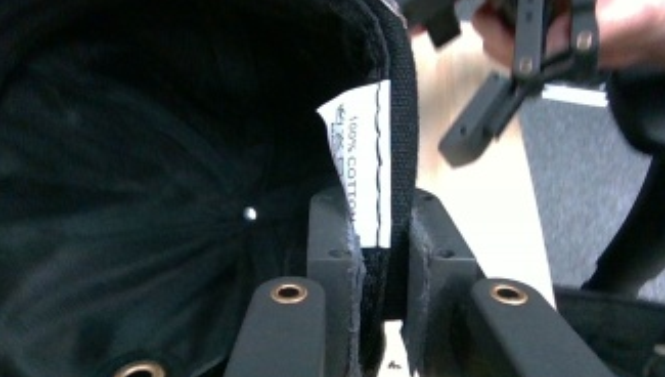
Is it the point at (391, 138) or the point at (590, 93) that's closer to the camera?
=> point at (391, 138)
What's nearer the camera in this picture, the point at (533, 142) or the point at (510, 367)?
=> point at (510, 367)
Roughly how much farther back than the point at (365, 218) is the point at (565, 203), in millimeters? Roughly is fine. Just the number.
=> 974
